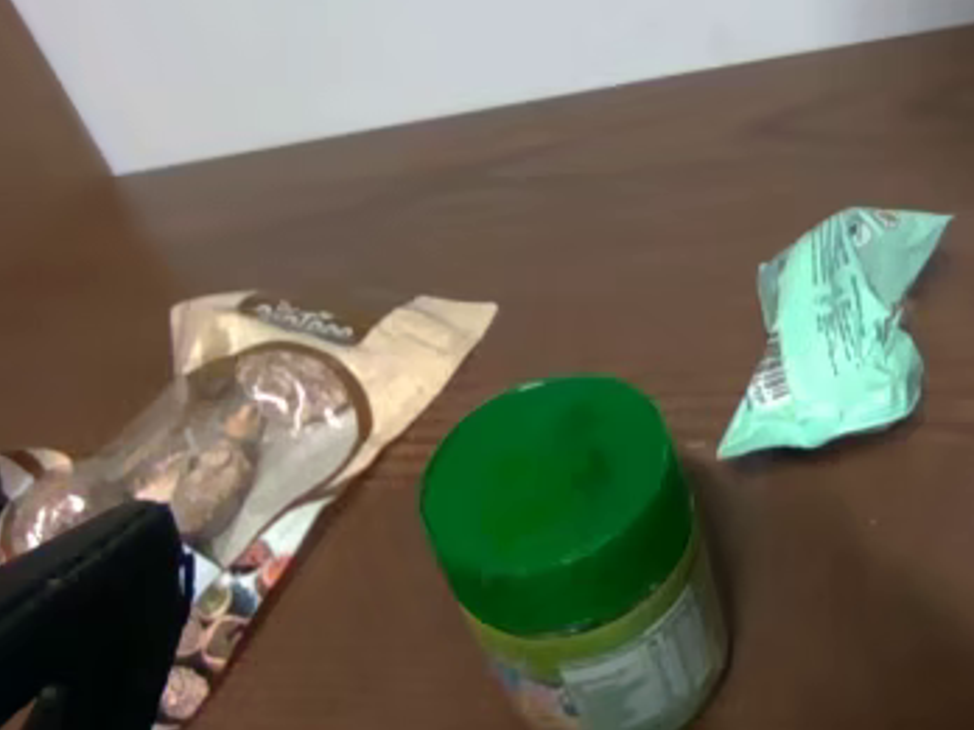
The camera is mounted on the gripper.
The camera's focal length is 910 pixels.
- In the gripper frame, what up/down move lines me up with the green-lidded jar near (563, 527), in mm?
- 83 millimeters down
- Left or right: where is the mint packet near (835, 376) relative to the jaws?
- right
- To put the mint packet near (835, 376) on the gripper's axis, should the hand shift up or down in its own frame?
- down
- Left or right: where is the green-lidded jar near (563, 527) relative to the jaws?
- left
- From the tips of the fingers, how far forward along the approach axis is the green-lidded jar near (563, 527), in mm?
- roughly 90 millimeters
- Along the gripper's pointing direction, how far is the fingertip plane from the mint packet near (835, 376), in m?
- roughly 0.173 meters
